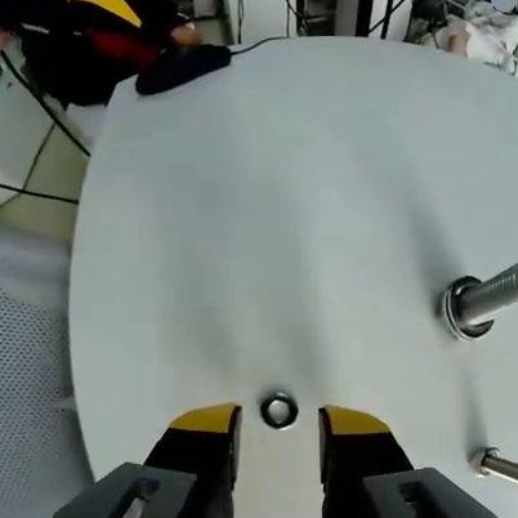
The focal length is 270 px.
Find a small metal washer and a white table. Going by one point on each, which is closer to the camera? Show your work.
Small metal washer: at (280, 410), depth: about 13.3 cm
White table: at (295, 205), depth: about 16.6 cm
Depths: 13.3 < 16.6
Closer: small metal washer
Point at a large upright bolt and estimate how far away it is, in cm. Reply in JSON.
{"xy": [490, 295], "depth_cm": 9.5}
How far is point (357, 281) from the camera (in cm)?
14.9
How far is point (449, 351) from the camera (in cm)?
13.3
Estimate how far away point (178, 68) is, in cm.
20.9
